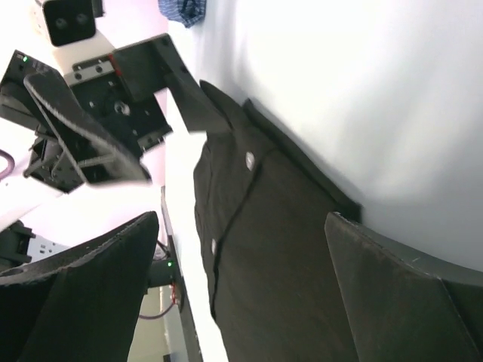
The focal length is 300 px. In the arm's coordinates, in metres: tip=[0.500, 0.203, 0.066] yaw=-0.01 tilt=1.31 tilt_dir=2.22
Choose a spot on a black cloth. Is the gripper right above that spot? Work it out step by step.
Black cloth: at (266, 201)
Where the gripper would land: (324, 206)
Error right in the image: about -0.068 m
Error up in the image: about -0.004 m
Image right, in the arm's axes = (cos(yaw), sin(yaw)) = (cos(-0.01), sin(-0.01)) = (1.000, -0.010)
Image up, in the arm's axes = (-sin(yaw), cos(yaw)) = (0.010, 1.000)
Move = error right * image right + error up * image up = -0.068 * (1.000, -0.010) + (-0.004) * (0.010, 1.000) = (-0.068, -0.003) m
Target = tip + move = (0.500, 0.203) + (-0.068, -0.003) = (0.432, 0.200) m
Distance to move = sqrt((-0.068)^2 + (-0.003)^2) = 0.068 m
Lined up (within 0.02 m)? 0.068 >= 0.02, so no
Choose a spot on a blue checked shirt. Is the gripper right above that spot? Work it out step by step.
Blue checked shirt: at (185, 11)
Where the gripper would land: (324, 206)
Error right in the image: about -0.246 m
Error up in the image: about 0.226 m
Image right, in the arm's axes = (cos(yaw), sin(yaw)) = (cos(-0.01), sin(-0.01)) = (1.000, -0.010)
Image up, in the arm's axes = (-sin(yaw), cos(yaw)) = (0.010, 1.000)
Move = error right * image right + error up * image up = -0.246 * (1.000, -0.010) + 0.226 * (0.010, 1.000) = (-0.244, 0.228) m
Target = tip + move = (0.500, 0.203) + (-0.244, 0.228) = (0.256, 0.431) m
Distance to move = sqrt((-0.244)^2 + 0.228^2) = 0.334 m
Lined up (within 0.02 m)? 0.334 >= 0.02, so no
